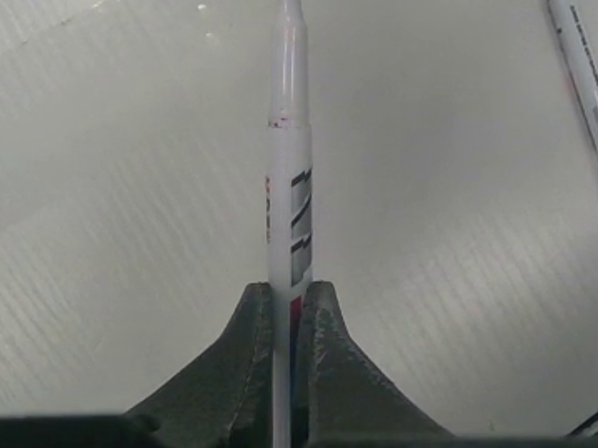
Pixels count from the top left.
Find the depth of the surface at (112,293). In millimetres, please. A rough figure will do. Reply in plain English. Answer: 209 millimeters.
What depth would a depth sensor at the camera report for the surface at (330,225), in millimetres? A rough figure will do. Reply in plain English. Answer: Maybe 219 millimeters.
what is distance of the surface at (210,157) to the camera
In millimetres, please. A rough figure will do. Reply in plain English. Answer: It's 213 millimeters away.
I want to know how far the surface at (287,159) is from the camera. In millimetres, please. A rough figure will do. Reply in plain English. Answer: I'd say 131 millimeters.
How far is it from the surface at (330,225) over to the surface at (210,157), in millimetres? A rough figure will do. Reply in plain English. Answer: Somewhere around 46 millimeters.
